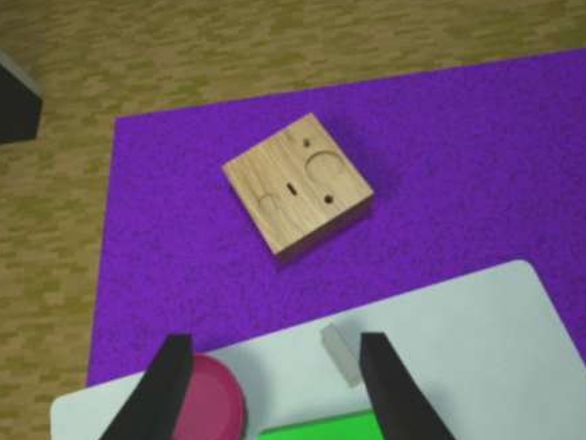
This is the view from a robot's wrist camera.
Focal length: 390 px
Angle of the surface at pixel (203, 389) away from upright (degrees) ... 90
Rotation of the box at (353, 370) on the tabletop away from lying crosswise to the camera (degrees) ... 57
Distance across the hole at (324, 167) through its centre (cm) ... 5
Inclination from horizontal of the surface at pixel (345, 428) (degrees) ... 0
